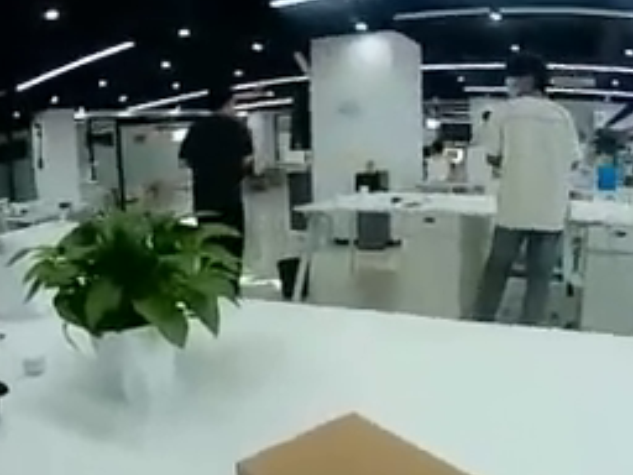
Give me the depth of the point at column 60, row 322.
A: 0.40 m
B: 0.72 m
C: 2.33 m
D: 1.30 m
D
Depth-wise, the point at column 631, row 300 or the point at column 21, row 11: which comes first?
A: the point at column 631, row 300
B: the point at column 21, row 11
A
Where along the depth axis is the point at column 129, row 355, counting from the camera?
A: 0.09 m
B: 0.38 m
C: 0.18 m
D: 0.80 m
D
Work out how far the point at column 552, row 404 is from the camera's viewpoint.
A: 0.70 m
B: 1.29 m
A
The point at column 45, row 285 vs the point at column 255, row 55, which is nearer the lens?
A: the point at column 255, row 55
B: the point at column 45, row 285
B
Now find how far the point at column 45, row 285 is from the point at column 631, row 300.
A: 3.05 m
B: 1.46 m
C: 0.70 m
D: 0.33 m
A
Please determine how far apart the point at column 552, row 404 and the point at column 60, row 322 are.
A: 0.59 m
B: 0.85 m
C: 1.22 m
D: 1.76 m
C
